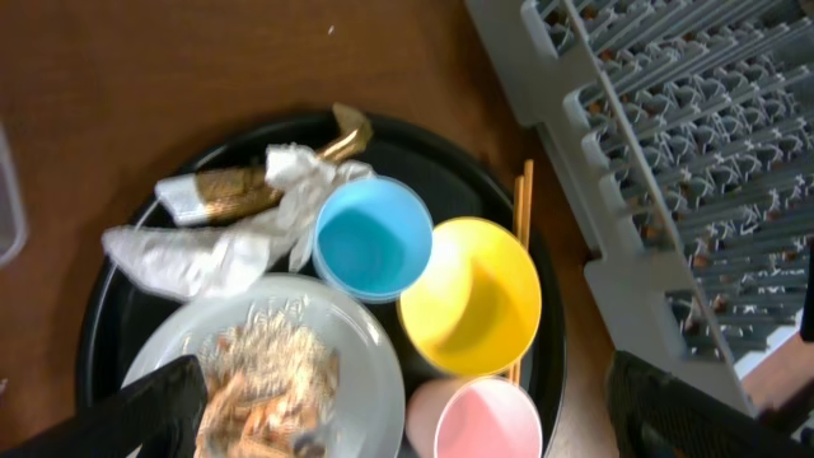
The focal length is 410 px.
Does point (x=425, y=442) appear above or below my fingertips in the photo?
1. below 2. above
1
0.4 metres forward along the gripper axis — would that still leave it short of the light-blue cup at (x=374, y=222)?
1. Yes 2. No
2
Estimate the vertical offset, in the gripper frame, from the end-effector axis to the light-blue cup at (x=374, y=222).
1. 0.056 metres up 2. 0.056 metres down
2
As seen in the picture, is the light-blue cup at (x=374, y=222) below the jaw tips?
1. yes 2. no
2
